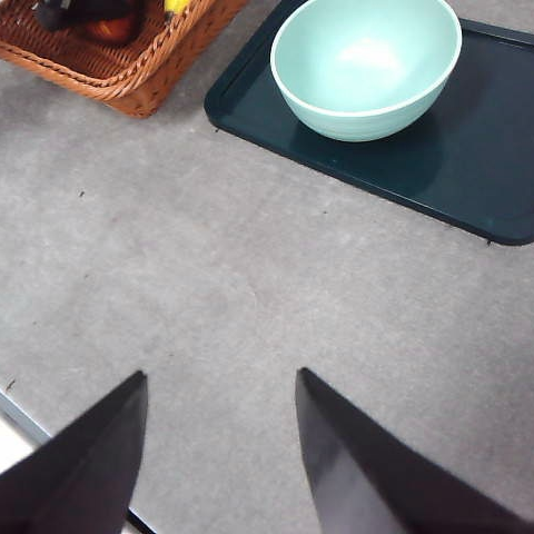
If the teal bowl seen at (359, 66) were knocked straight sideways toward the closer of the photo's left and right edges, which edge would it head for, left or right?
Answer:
right
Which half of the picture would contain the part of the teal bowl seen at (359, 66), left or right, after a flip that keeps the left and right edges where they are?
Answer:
right
